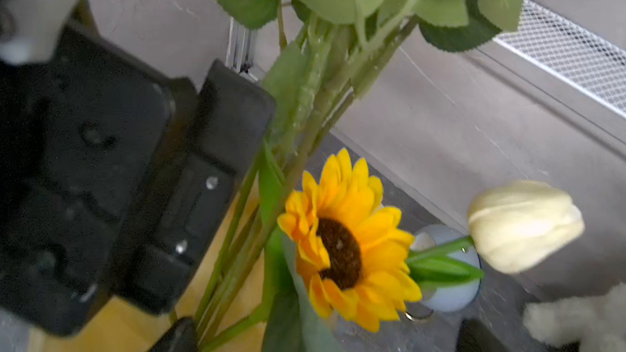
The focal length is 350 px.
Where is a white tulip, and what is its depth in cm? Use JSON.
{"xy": [525, 217], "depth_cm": 15.7}
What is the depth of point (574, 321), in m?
0.416
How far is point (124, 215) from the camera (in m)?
0.073
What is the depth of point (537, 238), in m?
0.157
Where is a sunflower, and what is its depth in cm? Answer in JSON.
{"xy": [348, 237], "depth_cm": 15.5}
